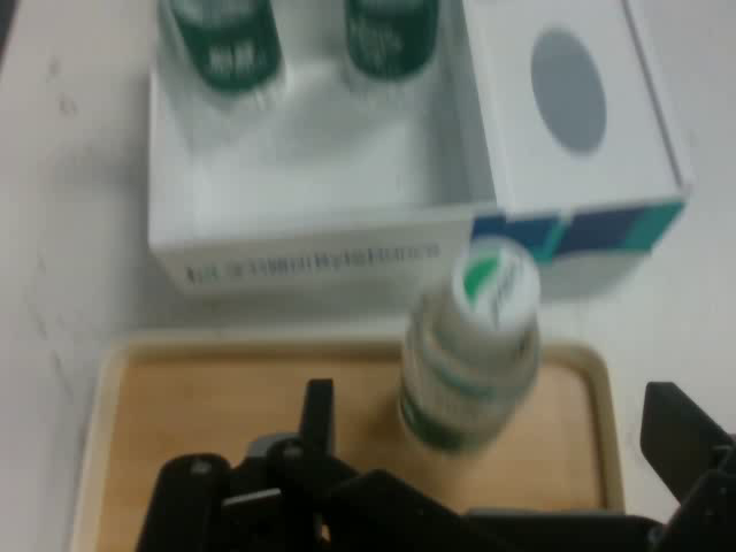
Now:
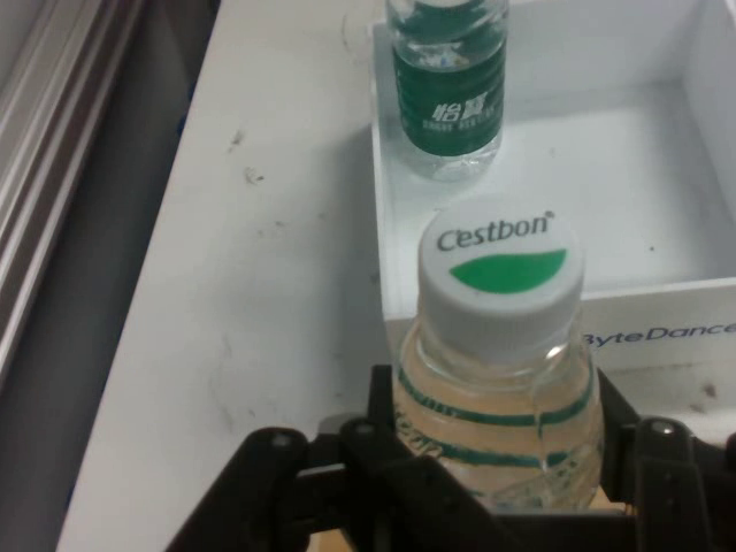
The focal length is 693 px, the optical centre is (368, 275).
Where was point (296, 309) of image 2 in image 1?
[102, 231]
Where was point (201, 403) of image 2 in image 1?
[18, 311]
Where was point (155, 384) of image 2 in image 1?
out of view
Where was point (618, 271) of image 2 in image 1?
[369, 200]
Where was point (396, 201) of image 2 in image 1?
[194, 134]
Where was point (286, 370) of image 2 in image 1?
[92, 283]
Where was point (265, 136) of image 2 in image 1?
[79, 65]
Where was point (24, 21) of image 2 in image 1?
out of view
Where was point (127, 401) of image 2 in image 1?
out of view
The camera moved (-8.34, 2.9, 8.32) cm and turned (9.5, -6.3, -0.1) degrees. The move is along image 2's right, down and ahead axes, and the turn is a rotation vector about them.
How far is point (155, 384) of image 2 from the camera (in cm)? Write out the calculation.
Match in image 1: out of view, so can't triangulate
Estimated depth ~ 39.0 cm
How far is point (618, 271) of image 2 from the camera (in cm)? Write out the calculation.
Match in image 1: (369, 200)
Lens distortion: small
Corrected for the turn = (369, 200) rotated by (-9.5, 6.3, 0.1) degrees = (446, 315)
Parallax in x = 446 - 618 = -172 px
Pixels from centre = 446 - 368 = 78 px
Depth = (focal length * move right - pixels from centre * move ahead) / parallax = (693 * (-8.34) - 78 * 8.32) / (-172) = (-5779.62 - 648.96) / (-172) = -6428.58 / (-172) = 37.4 cm
